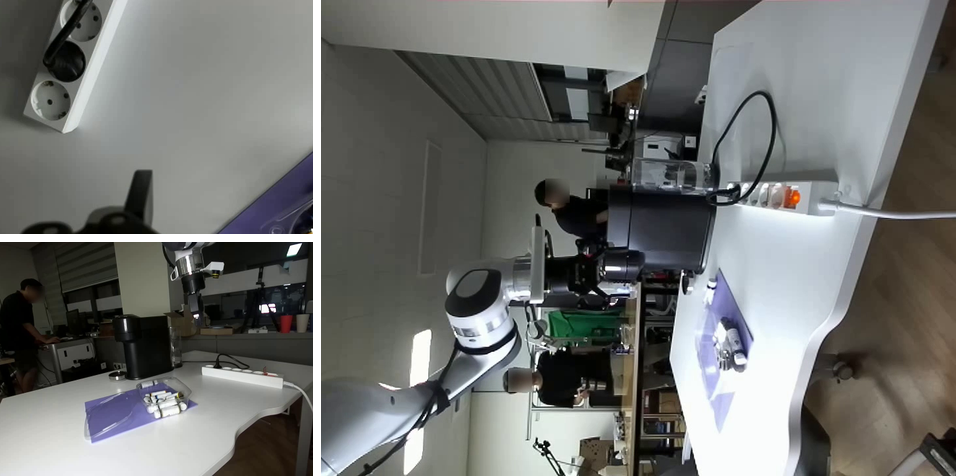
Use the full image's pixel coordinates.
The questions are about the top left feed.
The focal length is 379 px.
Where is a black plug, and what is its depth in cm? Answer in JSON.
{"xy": [67, 61], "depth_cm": 36.2}
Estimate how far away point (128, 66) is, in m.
0.402
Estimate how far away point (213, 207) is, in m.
0.429
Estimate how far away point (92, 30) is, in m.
0.367
